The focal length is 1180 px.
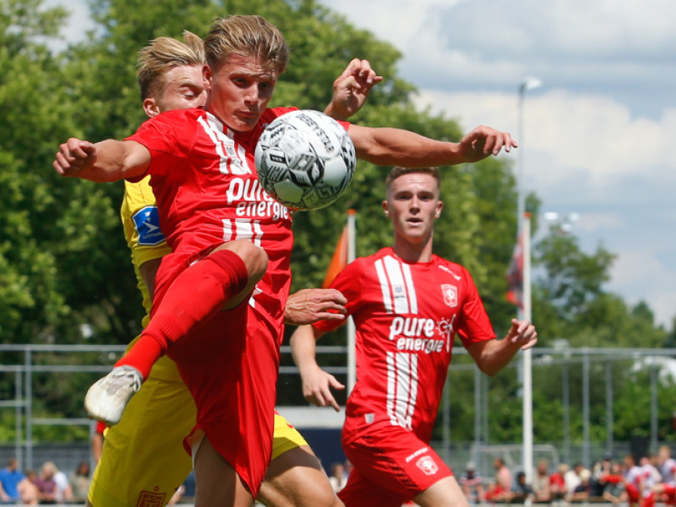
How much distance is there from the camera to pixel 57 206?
1422 inches

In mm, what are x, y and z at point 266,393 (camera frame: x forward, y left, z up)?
(5143, 313, -612)

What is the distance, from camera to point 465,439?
3494cm

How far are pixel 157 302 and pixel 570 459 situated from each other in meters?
30.0

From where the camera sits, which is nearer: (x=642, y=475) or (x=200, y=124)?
(x=200, y=124)

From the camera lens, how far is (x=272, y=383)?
516 cm

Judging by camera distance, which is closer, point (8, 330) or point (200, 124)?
point (200, 124)

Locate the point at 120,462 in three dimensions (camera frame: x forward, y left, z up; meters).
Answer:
(5.78, 1.07, -1.03)

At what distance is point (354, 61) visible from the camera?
6.13m

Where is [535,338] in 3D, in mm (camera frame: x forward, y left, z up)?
(7199, -1187, -512)

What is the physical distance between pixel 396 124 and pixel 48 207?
1094 centimetres

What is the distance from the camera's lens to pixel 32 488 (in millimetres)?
22036

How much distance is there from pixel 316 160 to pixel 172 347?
979 millimetres

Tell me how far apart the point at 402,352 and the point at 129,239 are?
1951 millimetres

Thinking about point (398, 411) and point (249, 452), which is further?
point (398, 411)

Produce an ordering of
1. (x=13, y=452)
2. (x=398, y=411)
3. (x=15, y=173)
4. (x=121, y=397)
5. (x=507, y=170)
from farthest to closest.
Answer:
(x=507, y=170) → (x=15, y=173) → (x=13, y=452) → (x=398, y=411) → (x=121, y=397)

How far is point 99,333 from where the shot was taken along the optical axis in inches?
1671

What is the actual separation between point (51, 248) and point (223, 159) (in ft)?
103

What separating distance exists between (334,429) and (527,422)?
421 centimetres

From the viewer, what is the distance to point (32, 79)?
3364 cm

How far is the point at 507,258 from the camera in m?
63.0

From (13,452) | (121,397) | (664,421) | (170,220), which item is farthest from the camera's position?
(664,421)

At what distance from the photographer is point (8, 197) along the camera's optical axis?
3373cm
